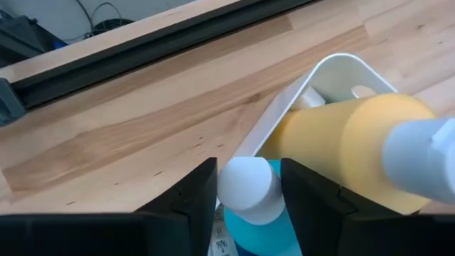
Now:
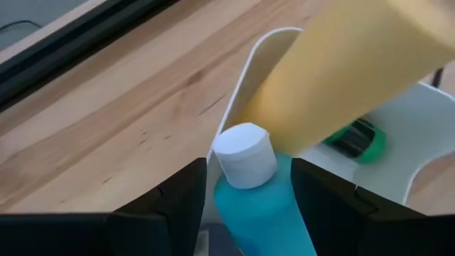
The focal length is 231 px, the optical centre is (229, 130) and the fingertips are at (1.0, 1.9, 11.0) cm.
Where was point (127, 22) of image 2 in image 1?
[207, 38]
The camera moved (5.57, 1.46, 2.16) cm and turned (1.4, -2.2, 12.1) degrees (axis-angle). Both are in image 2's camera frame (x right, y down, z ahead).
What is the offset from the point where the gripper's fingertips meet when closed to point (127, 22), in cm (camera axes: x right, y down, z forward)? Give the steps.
Match in image 1: (207, 38)
Lens distortion: small
Corrected for the turn = (207, 38) rotated by (-1.4, 2.2, -12.1) degrees = (198, 50)
Parallax in x = 198 - 127 = 71 px
Pixels from centre = 198 - 229 = -31 px
Depth = (focal length × move right - pixels from centre × move ahead) / parallax = (231 × 5.57 - (-31) × 2.16) / 71 = (1286.67 - (-66.96)) / 71 = 1353.63 / 71 = 19.1 cm
Right of the camera ≈ -8.6 cm
Down from the camera ≈ -9.1 cm
Offset = (right, down, depth) - fingertips = (-8.6, -9.1, 19.1) - (1.0, 1.9, 11.0) = (-9.6, -11.0, 8.1) cm
Between the fingers? no
